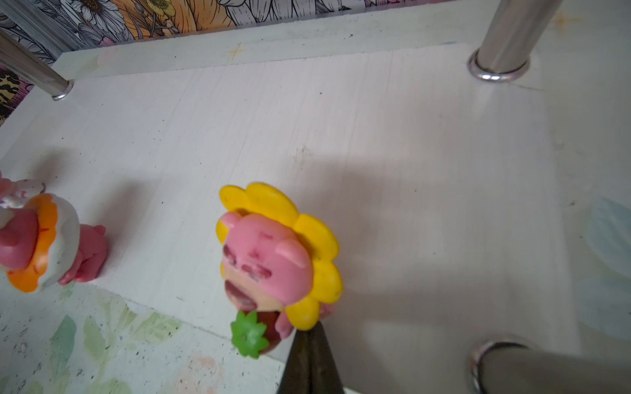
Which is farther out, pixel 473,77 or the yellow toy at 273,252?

pixel 473,77

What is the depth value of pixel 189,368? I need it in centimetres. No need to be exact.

18

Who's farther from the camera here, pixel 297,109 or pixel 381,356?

pixel 297,109

